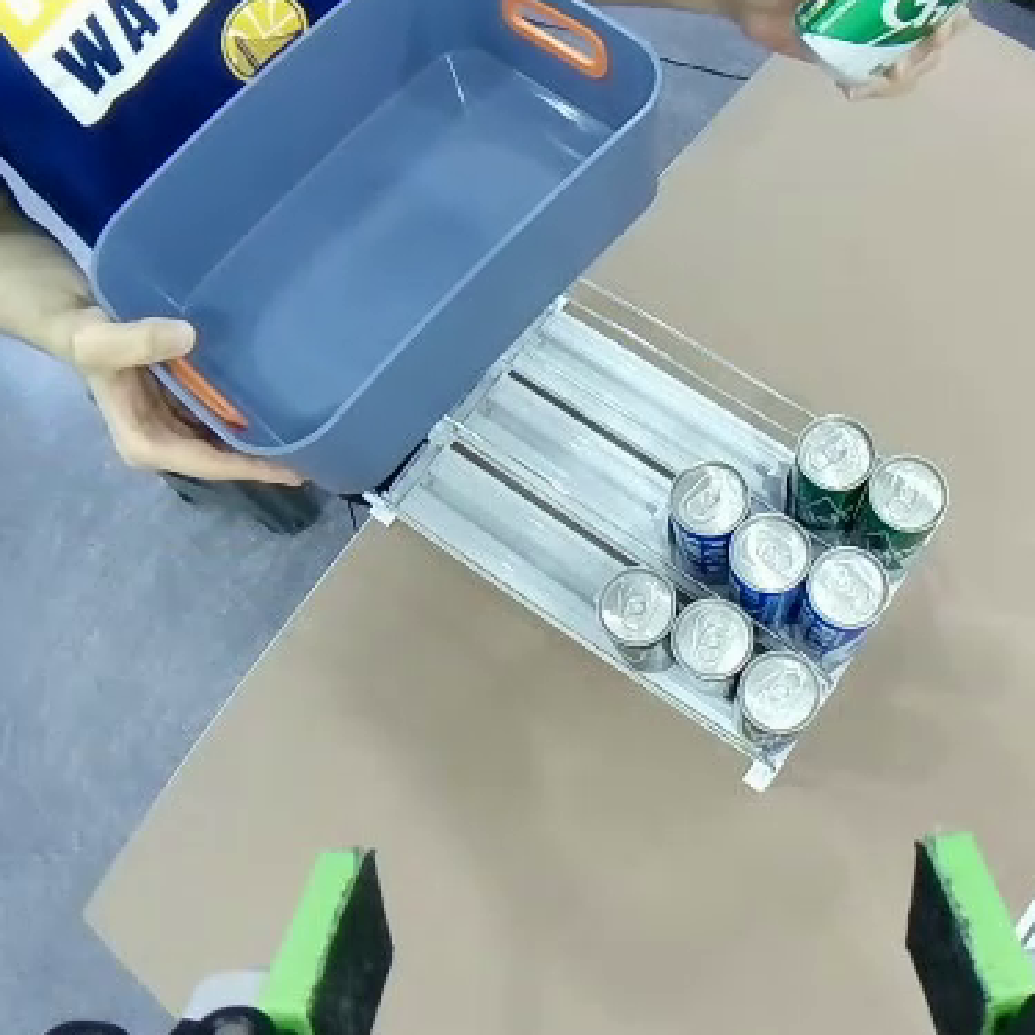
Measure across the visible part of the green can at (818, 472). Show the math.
Actual size ≈ 4.7 cm
Edge pixels: (792, 466), (864, 483)
Size in pixels = √((864 − 792)² + (483 − 466)²) = 74 px
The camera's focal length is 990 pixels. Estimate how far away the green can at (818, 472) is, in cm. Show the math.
Distance from the camera = focal length × actual size / size in pixels = 990 × 4.7 / 74 = 62.9 cm
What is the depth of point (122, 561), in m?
1.762
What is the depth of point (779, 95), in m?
0.875
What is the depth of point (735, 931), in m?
0.685
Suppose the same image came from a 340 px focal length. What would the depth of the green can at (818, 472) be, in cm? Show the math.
Distance from the camera = focal length × actual size / size in pixels = 340 × 4.7 / 74 = 21.6 cm
